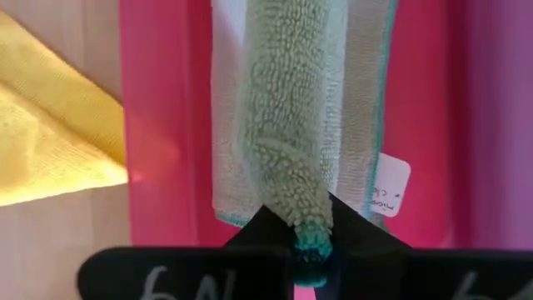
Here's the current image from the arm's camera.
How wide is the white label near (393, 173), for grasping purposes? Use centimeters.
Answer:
About 1.9 centimeters
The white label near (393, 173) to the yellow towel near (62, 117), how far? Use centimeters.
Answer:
About 20.9 centimeters
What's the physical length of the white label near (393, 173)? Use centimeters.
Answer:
About 3.6 centimeters
